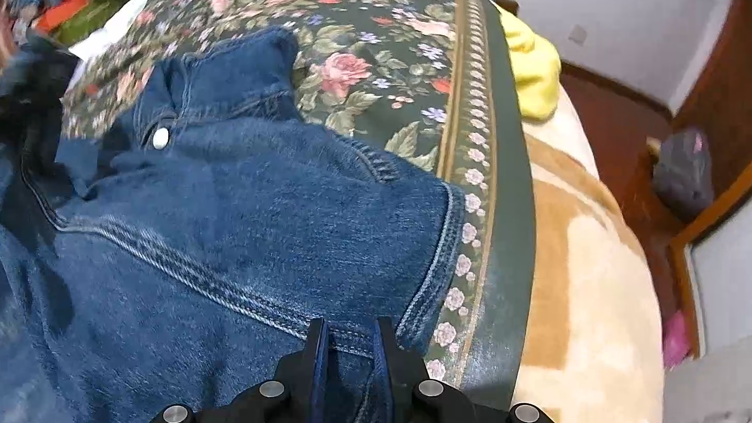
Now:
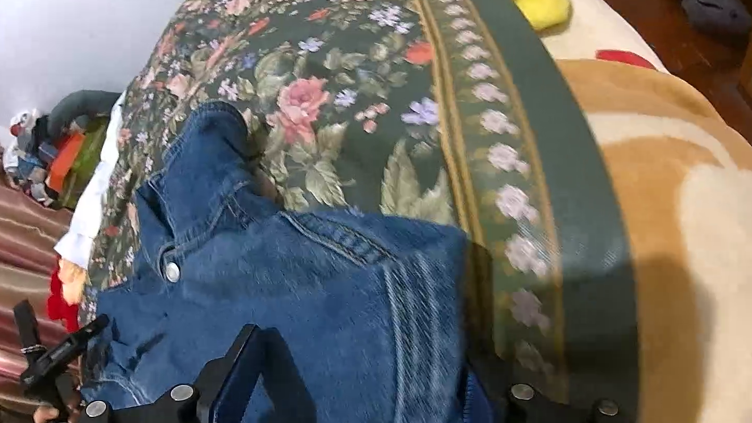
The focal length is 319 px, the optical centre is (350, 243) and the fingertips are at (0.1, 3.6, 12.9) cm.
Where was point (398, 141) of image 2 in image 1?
[414, 121]
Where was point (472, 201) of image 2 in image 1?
[448, 170]
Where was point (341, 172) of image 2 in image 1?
[358, 123]
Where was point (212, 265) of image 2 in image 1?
[233, 135]
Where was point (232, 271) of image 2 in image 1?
[262, 140]
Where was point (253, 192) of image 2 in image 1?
[290, 103]
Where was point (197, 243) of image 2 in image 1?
[209, 120]
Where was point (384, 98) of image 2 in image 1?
[411, 96]
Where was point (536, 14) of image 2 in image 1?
[527, 105]
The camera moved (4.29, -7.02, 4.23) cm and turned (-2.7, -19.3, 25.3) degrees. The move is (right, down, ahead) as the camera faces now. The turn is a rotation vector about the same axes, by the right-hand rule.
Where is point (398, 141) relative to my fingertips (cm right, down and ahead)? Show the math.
Match in image 1: (414, 121)
Lens distortion: too large to triangulate
Depth ≈ 14.2 cm
Right of the camera ≈ 2.2 cm
Down from the camera ≈ -4.7 cm
Offset = (right, down, depth) - fingertips = (2.2, -4.7, 14.2) - (0.1, 3.6, 12.9) = (2.1, -8.3, 1.3) cm
If I closed now, would that point be between the fingertips? no
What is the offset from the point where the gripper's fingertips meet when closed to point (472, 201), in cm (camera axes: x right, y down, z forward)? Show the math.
Match in image 1: (448, 170)
Lens distortion: small
Corrected for the turn = (448, 170) rotated by (2.7, 19.3, -25.3) degrees = (528, 74)
Parallax in y = 74 - 201 = -127 px
Pixels from centre = 74 - 243 = -169 px
Depth = (focal length * move down - pixels from centre * move ahead) / parallax = (319 * (-7.02) - (-169) * 4.23) / (-127) = (-2239.38 - (-714.87)) / (-127) = -1524.51 / (-127) = 12.0 cm
Right of the camera ≈ 4.9 cm
Down from the camera ≈ -1.6 cm
Offset = (right, down, depth) - fingertips = (4.9, -1.6, 12.0) - (0.1, 3.6, 12.9) = (4.8, -5.2, -0.9) cm
If I closed now, would that point be between the fingertips? no
